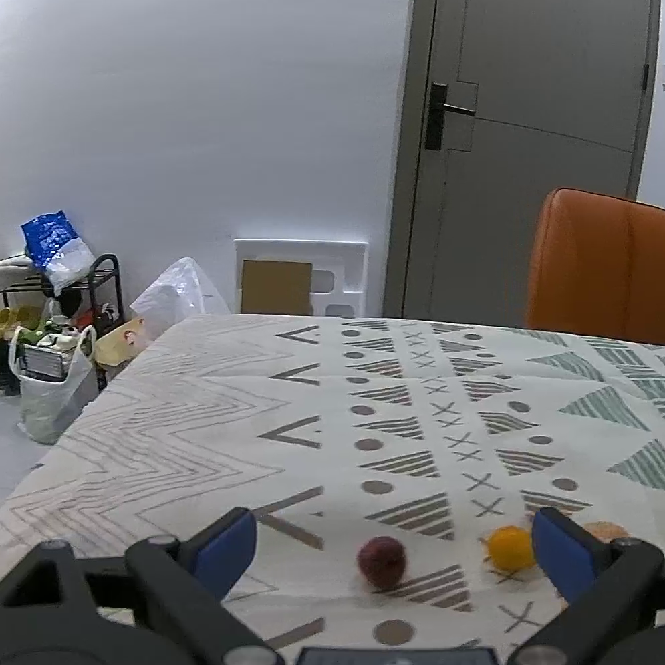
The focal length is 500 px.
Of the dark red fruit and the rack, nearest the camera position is the dark red fruit.
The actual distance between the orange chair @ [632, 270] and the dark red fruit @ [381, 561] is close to 0.77 m.
